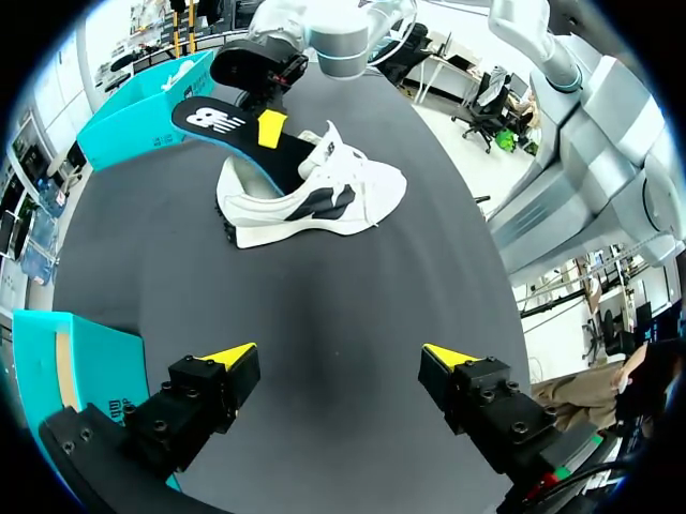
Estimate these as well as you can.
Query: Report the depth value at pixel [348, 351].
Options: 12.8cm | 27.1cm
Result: 27.1cm
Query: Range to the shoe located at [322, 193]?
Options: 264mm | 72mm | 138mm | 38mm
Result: 264mm
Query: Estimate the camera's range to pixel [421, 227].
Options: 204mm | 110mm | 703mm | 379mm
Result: 379mm
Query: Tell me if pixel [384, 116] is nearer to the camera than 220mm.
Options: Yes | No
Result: No
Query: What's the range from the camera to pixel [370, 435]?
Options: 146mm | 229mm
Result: 229mm
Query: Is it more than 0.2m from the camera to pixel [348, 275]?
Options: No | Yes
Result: Yes
